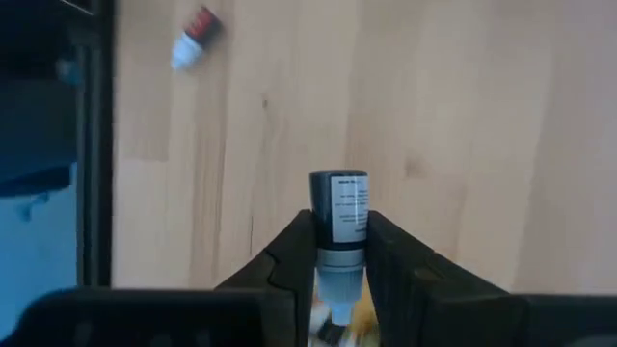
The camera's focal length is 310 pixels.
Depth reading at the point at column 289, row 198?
23.6 centimetres
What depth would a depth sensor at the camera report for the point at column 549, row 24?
21.3 centimetres
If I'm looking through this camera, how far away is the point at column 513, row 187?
22.6 centimetres
